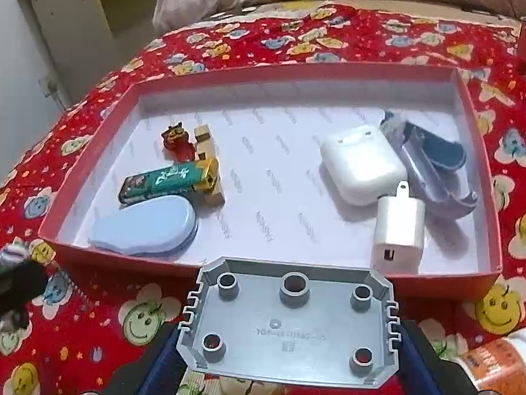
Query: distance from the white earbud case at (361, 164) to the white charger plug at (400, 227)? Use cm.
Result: roughly 5.1 centimeters
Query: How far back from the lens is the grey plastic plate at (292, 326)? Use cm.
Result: Estimated at 11.5 centimeters.
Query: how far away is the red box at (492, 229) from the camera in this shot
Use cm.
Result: Its depth is about 16.8 centimeters.
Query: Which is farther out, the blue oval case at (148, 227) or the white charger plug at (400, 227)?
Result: It's the blue oval case.
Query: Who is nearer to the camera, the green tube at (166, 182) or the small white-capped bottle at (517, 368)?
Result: Should be the small white-capped bottle.
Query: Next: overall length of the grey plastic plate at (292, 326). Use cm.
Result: I'd guess 6.8 centimeters.
